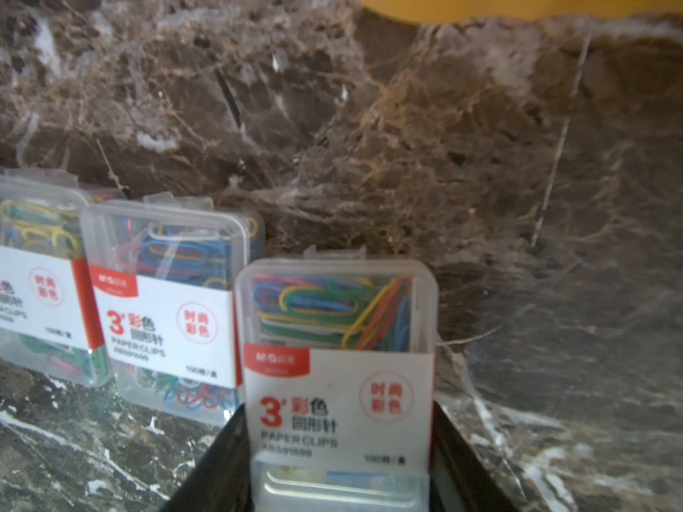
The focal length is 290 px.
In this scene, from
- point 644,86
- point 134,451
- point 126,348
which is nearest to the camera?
point 644,86

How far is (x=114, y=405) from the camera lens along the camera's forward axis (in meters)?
0.148

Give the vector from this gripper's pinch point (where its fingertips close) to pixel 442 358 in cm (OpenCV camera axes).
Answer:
(3.6, -1.7, 0.6)

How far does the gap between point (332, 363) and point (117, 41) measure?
0.115m

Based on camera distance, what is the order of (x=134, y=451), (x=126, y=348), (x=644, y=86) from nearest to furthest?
1. (x=644, y=86)
2. (x=126, y=348)
3. (x=134, y=451)

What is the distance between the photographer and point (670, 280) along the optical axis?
80 mm

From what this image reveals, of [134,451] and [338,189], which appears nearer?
[338,189]

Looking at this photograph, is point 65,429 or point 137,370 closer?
point 137,370

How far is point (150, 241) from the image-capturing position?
86 millimetres

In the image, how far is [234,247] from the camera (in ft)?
0.270

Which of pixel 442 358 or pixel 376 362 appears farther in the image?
pixel 442 358

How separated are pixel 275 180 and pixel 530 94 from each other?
74mm

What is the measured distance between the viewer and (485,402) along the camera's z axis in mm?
103

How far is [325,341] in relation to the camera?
72mm

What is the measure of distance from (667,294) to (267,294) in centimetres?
11.1

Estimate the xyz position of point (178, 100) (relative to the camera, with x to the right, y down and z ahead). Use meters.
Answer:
(-0.053, -0.047, 0.092)

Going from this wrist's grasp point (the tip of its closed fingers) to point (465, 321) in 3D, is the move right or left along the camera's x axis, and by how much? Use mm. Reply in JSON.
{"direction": "right", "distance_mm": 41}

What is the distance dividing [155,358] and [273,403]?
4.8cm

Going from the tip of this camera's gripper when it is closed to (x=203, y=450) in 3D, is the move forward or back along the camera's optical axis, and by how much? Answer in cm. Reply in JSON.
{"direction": "forward", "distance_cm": 4.9}

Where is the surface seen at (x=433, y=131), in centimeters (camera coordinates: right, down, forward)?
(2.6, -3.3, 8.0)

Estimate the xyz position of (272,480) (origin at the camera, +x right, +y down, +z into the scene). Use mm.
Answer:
(-19, 59, 80)

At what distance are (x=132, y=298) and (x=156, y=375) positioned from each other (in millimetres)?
28

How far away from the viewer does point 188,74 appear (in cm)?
8.9

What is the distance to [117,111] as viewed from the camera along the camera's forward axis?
9.8 centimetres

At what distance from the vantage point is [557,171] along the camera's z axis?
0.077m

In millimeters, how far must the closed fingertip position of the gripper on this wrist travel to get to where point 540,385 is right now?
68
